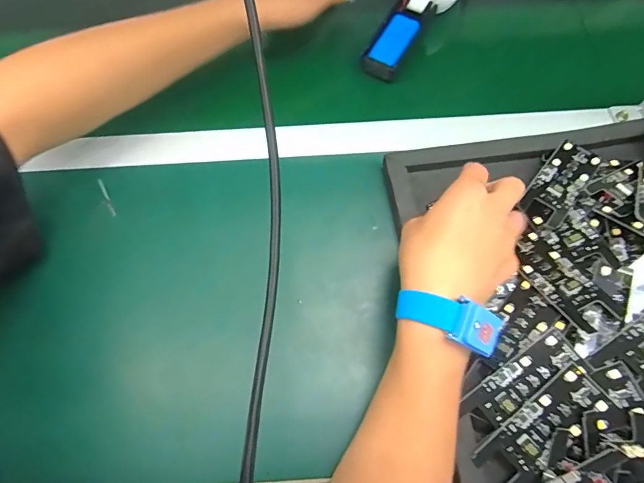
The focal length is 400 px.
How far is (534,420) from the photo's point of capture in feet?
0.95

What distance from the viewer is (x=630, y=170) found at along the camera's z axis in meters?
0.38

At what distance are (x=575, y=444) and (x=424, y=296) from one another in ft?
0.53

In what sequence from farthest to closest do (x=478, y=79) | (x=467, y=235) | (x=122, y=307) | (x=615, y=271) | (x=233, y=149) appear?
(x=478, y=79)
(x=233, y=149)
(x=122, y=307)
(x=615, y=271)
(x=467, y=235)

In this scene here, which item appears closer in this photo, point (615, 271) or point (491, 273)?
point (491, 273)

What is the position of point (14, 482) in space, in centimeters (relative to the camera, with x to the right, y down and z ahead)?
(-24.2, 18.9, 31.4)

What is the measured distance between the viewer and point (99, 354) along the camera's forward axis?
0.36 meters

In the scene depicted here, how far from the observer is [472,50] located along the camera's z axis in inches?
40.23

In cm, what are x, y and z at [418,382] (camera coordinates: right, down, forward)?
(6.0, 8.9, 25.1)

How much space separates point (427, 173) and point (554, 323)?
6.99 inches

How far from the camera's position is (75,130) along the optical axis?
0.37 m

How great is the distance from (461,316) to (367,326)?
120mm

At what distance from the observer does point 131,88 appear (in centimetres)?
37.4

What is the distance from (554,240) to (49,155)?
49.9cm

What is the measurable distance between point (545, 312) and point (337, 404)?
0.19 m

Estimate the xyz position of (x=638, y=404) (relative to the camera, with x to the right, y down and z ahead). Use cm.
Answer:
(22.3, 11.5, 28.1)

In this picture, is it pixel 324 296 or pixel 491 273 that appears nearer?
pixel 491 273

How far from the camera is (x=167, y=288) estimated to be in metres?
0.39

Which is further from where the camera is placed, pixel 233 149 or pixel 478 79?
pixel 478 79

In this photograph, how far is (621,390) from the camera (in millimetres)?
287

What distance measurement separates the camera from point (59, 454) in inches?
12.97

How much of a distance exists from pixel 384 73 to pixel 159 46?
23.9 centimetres

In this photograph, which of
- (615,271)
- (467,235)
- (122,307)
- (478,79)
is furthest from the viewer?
(478,79)
